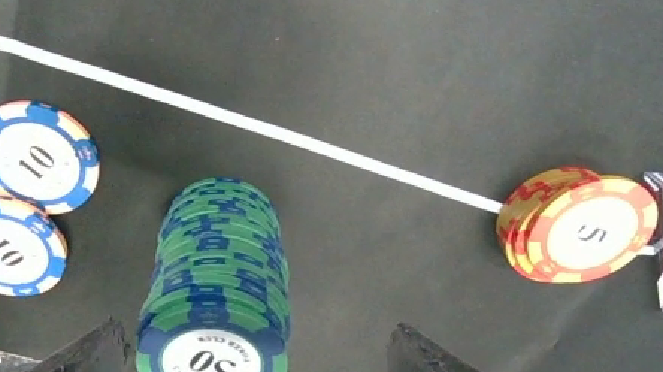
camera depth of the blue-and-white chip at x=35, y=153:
18.7 centimetres
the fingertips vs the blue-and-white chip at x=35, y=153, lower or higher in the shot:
lower
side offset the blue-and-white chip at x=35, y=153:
7.1 centimetres to the left
